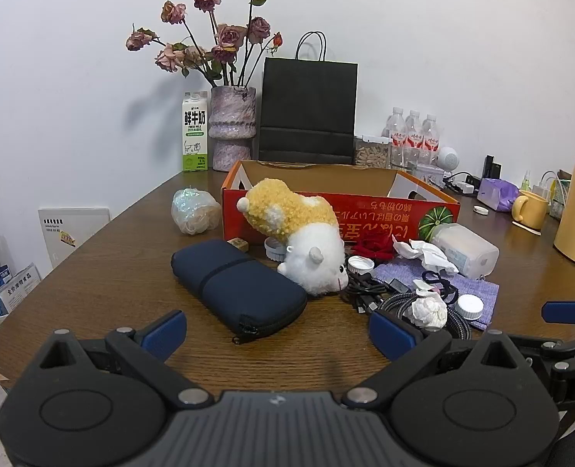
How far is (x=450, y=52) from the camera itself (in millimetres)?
720

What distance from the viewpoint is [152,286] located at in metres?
0.268

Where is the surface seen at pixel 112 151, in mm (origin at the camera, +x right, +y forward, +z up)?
(-616, 858, 295)

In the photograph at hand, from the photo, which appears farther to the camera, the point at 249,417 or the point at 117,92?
the point at 117,92

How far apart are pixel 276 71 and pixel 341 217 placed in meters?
0.542

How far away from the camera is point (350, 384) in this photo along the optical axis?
7.01 inches

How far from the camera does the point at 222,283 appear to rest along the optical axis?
9.29 inches

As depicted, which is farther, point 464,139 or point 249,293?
point 464,139

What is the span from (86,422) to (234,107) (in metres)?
0.772

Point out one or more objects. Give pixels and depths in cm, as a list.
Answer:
- wooden table (87,261): 30.0 cm

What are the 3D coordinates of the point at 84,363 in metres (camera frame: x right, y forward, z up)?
(-0.060, 0.063, -0.038)

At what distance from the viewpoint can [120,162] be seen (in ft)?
2.870

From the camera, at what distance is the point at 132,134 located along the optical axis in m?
0.839

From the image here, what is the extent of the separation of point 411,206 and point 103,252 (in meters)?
0.411

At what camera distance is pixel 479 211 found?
592mm

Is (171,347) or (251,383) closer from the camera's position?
(171,347)

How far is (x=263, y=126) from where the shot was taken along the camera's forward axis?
2.432 ft

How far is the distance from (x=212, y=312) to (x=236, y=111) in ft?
2.030
